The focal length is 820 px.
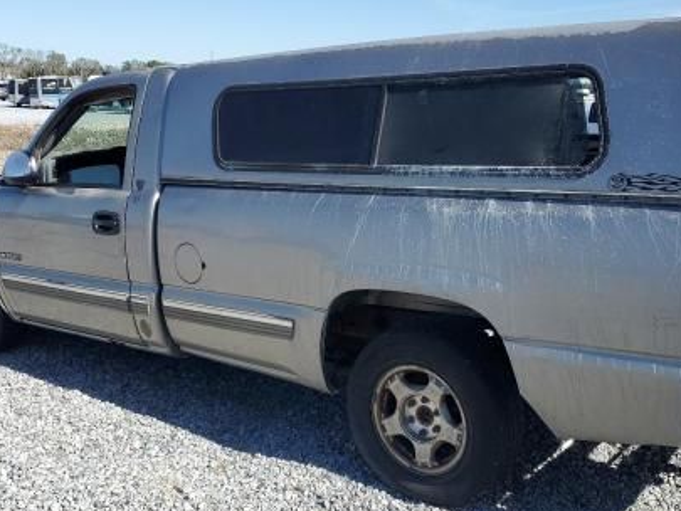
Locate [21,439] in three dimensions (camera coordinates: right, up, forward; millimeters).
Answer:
(-1692, -978, 4345)

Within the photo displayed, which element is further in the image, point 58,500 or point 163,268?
point 163,268

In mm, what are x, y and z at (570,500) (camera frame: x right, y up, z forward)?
(1028, -1091, 3562)

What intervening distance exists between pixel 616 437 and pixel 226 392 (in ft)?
8.48

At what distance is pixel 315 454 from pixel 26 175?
8.20 feet

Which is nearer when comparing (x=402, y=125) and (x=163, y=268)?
(x=402, y=125)

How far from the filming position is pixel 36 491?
3.77 m

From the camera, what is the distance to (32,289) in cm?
520

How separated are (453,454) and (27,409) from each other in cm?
263

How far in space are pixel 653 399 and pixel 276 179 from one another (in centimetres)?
196

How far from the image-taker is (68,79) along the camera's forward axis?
6291 cm

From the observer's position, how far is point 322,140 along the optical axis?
12.4ft

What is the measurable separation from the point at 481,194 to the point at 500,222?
15 cm

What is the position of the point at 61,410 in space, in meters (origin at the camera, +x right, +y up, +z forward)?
(-1.62, -0.90, 4.75)

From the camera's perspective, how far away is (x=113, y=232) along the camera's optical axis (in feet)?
15.0

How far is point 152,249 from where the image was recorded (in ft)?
14.5

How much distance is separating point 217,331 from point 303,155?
1049mm

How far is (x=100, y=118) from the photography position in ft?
16.5

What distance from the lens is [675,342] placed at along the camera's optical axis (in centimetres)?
282

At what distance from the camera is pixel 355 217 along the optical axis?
357 centimetres
